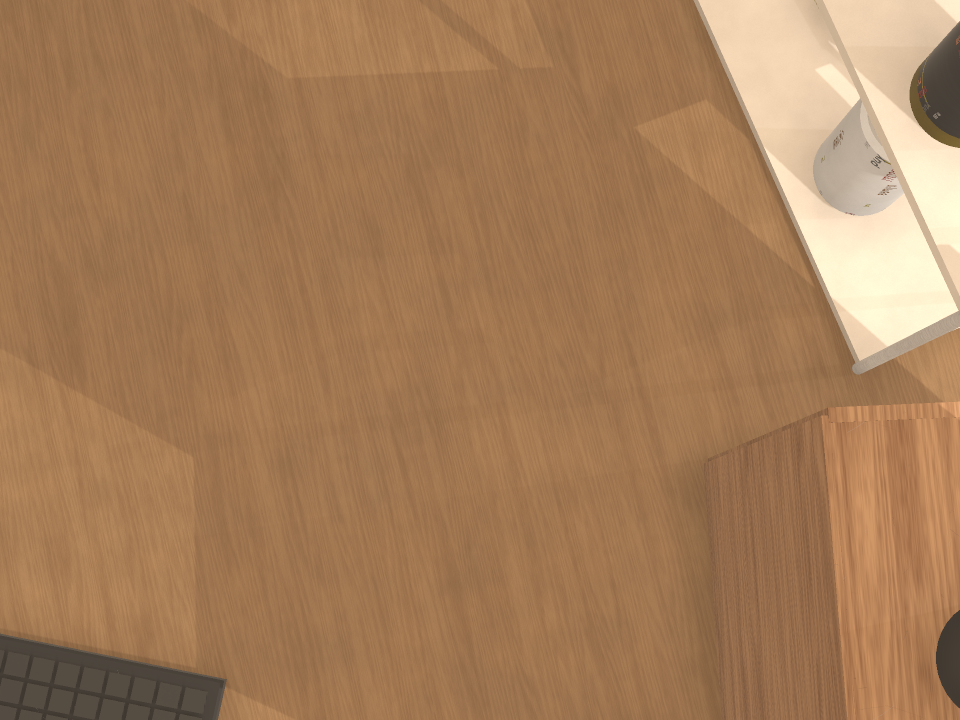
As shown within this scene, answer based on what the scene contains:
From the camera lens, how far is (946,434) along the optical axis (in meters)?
0.646

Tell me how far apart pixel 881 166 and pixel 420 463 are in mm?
397

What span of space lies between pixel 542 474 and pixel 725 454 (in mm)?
145

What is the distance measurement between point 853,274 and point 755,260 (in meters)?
0.075

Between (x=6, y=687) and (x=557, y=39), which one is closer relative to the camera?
(x=6, y=687)

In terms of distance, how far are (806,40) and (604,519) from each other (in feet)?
1.350

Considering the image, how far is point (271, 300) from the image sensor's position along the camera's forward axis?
1.002m

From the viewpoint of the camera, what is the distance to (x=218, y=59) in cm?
103.2

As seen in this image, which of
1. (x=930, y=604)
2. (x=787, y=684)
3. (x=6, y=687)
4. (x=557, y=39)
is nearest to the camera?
(x=930, y=604)

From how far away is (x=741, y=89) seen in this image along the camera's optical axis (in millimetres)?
1018

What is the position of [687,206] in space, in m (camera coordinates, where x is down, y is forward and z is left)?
(-0.121, 1.014, -0.163)

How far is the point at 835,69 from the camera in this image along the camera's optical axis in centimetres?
102.1

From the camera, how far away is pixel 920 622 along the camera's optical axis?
632mm

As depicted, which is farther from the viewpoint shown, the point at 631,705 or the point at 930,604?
the point at 631,705

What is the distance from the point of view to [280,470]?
3.223ft

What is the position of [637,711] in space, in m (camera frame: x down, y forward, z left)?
(0.260, 0.956, -0.117)

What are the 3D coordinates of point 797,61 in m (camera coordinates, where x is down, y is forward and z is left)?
(-0.236, 1.021, -0.251)

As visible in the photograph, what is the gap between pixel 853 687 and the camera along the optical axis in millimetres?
628

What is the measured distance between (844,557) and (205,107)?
24.83 inches

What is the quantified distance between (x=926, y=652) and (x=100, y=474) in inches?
24.36

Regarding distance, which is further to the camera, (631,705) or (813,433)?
(631,705)

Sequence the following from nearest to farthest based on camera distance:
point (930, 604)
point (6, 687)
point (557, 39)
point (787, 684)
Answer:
1. point (930, 604)
2. point (787, 684)
3. point (6, 687)
4. point (557, 39)

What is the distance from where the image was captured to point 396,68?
3.382 ft
